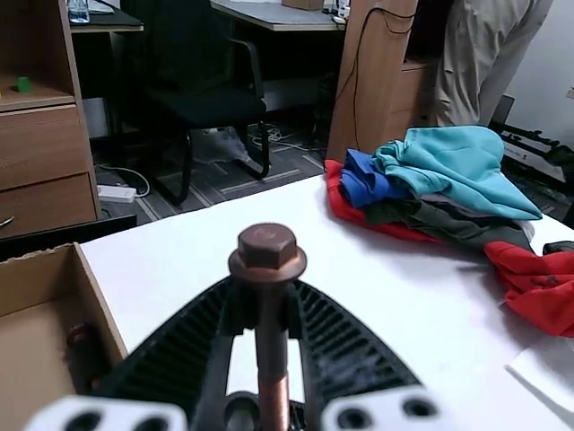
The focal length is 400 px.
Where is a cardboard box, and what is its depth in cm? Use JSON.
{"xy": [50, 294], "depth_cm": 34.0}
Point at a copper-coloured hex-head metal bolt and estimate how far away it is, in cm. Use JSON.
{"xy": [267, 259], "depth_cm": 11.7}
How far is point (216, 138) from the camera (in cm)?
262.5
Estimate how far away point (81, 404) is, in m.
0.074
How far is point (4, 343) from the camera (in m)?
0.306
